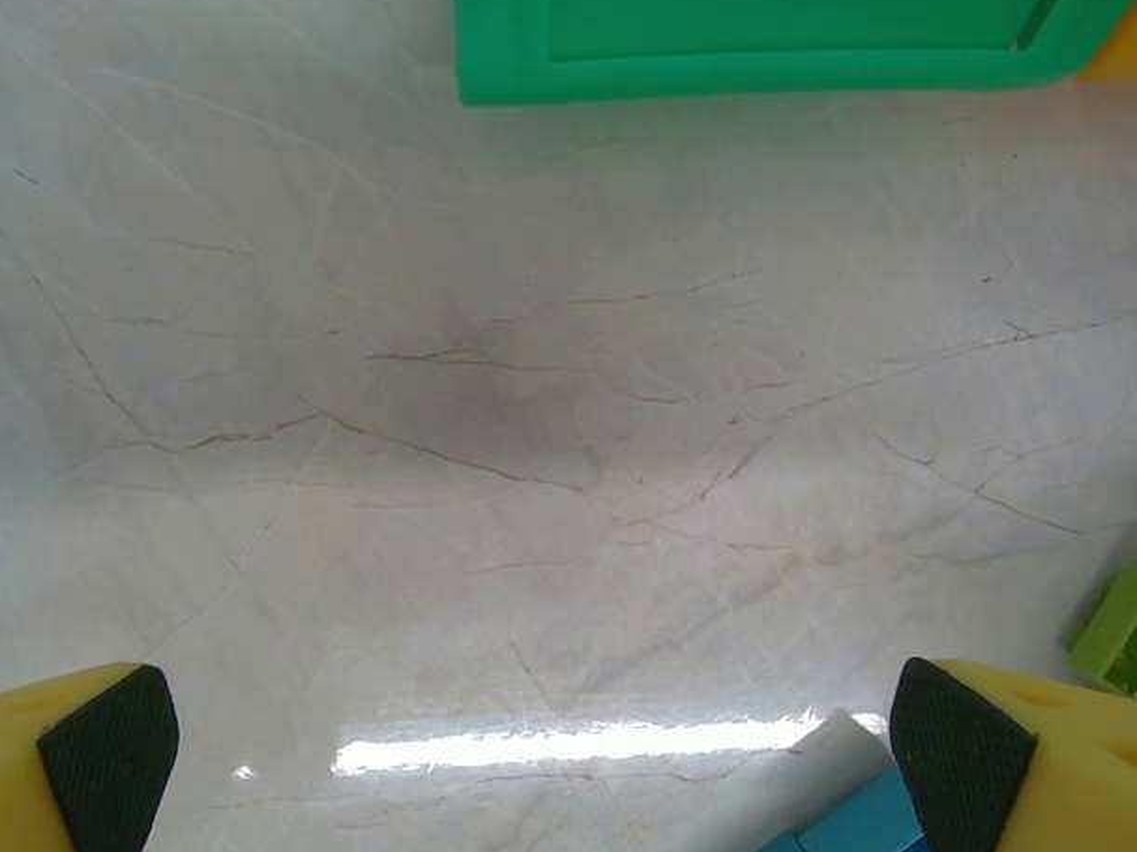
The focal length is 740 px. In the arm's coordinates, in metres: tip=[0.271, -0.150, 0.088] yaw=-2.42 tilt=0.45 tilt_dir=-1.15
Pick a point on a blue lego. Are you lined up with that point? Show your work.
Blue lego: pixel (871, 832)
Going straight down, the gripper lands at: (485, 574)
Gap right in the picture ≈ 0.085 m
Gap up in the picture ≈ -0.059 m
Picture right, in the arm's axes = (cos(yaw), sin(yaw)) = (cos(-2.42), sin(-2.42)) = (-0.751, -0.661)
Picture up, in the arm's axes = (-sin(yaw), cos(yaw)) = (0.661, -0.751)
Move = gap right * picture right + gap up * picture up = 0.085 * (-0.751, -0.661) + (-0.059) * (0.661, -0.751) = (-0.103, -0.012) m
Target = tip + move = (0.271, -0.150) + (-0.103, -0.012) = (0.168, -0.162) m
Distance to move = sqrt((-0.103)^2 + (-0.012)^2) = 0.104 m
Lined up (within 0.02 m)? 0.104 >= 0.02, so no
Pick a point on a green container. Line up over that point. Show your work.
Green container: pixel (544, 36)
Going straight down, the gripper lands at: (485, 574)
Gap right in the picture ≈ 0.007 m
Gap up in the picture ≈ 0.099 m
Picture right, in the arm's axes = (cos(yaw), sin(yaw)) = (cos(-2.42), sin(-2.42)) = (-0.751, -0.661)
Picture up, in the arm's axes = (-sin(yaw), cos(yaw)) = (0.661, -0.751)
Move = gap right * picture right + gap up * picture up = 0.007 * (-0.751, -0.661) + 0.099 * (0.661, -0.751) = (0.060, -0.079) m
Target = tip + move = (0.271, -0.150) + (0.060, -0.079) = (0.331, -0.229) m
Distance to move = sqrt(0.060^2 + (-0.079)^2) = 0.099 m
Lined up already (within 0.02 m)? 0.099 >= 0.02, so no
